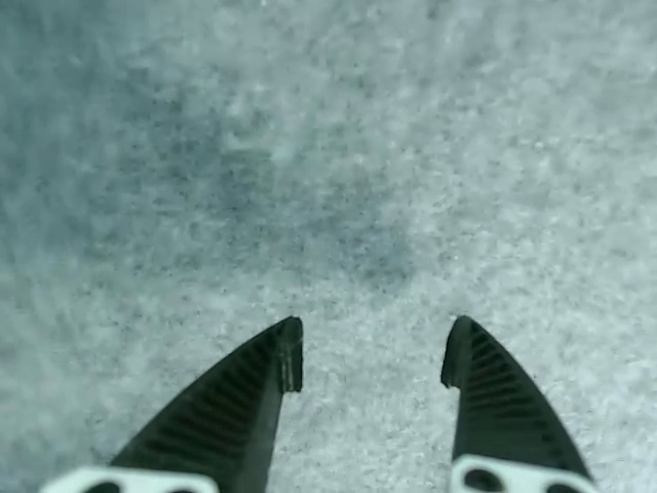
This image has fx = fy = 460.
**Question:** Are the camera and the point at (638,16) separated by more than 8 inches? (yes/no)
**Answer:** No

**Question:** What's the z-distance of the point at (435,254) from the camera?
**Answer:** 5.3 inches

**Question:** What's the z-distance of the point at (283,415) from the camera?
**Answer:** 6.0 inches

**Question:** how far between the point at (435,254) and the point at (563,131)
**Answer:** 1.8 inches

